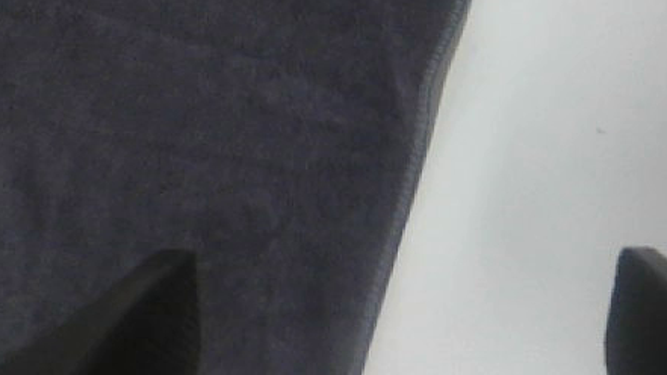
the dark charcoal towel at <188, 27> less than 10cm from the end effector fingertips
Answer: No.
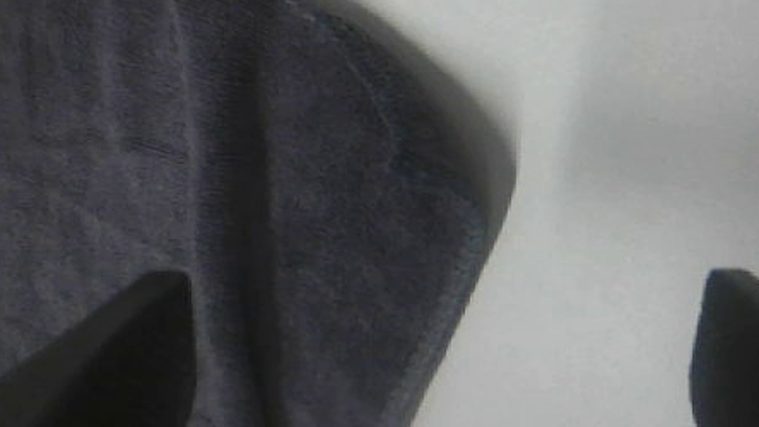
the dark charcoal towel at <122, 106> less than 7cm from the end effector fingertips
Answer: No.
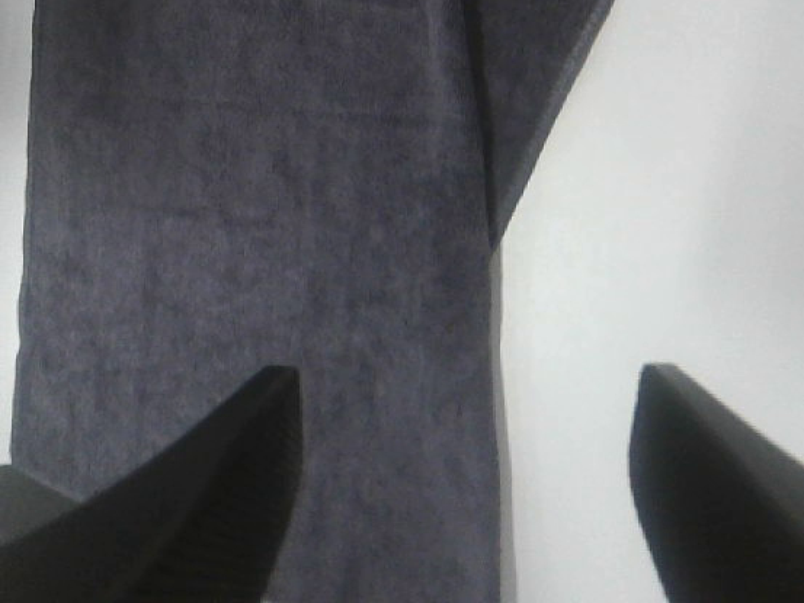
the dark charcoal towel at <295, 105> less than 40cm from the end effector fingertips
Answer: Yes.
